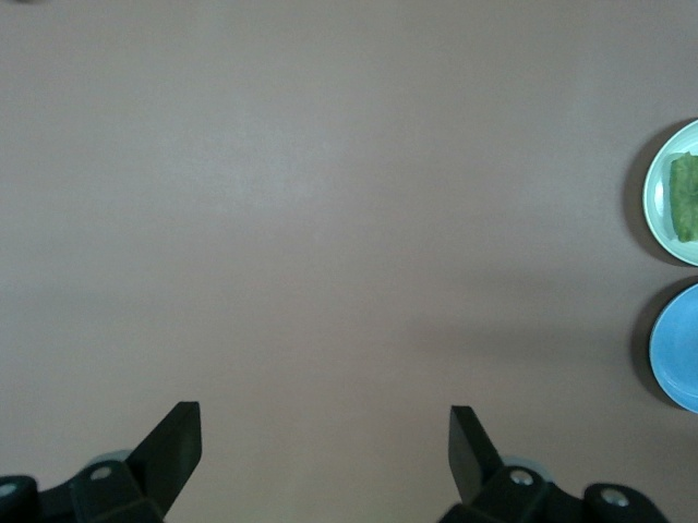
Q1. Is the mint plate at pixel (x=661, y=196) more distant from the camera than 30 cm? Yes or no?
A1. yes

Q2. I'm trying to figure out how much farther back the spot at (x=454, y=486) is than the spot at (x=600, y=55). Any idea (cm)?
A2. Just about 9.0 cm.

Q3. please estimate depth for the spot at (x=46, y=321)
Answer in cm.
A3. I'd estimate 65.8 cm.

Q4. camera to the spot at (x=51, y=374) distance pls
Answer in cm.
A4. I'd estimate 66.9 cm.

